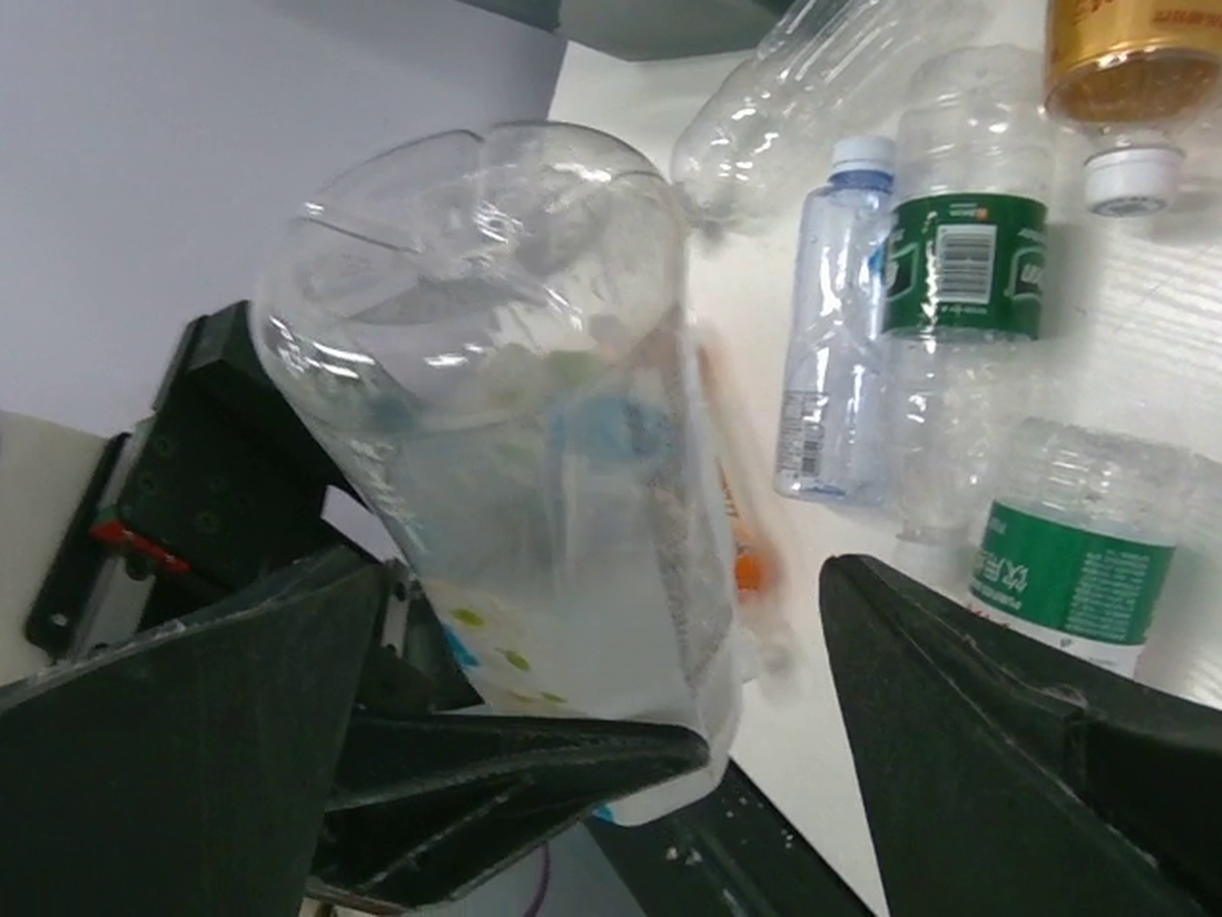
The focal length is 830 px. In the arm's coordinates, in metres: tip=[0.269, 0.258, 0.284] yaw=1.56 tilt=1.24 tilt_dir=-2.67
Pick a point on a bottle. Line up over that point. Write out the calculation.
Bottle: pixel (831, 472)
Where the gripper would land: (1127, 558)
Error right in the picture ≈ -0.125 m
Error up in the picture ≈ 0.040 m
Picture right, in the arm's axes = (cos(yaw), sin(yaw)) = (cos(1.56), sin(1.56)) = (0.011, 1.000)
Picture up, in the arm's axes = (-sin(yaw), cos(yaw)) = (-1.000, 0.011)
Move = error right × picture right + error up × picture up = -0.125 × (0.011, 1.000) + 0.040 × (-1.000, 0.011) = (-0.041, -0.125) m
Target = tip + move = (0.269, 0.258) + (-0.041, -0.125) = (0.228, 0.133) m
Distance to move = √((-0.041)² + (-0.125)²) = 0.132 m
Lined up before the move (within 0.02 m)? 0.132 ≥ 0.02, so no
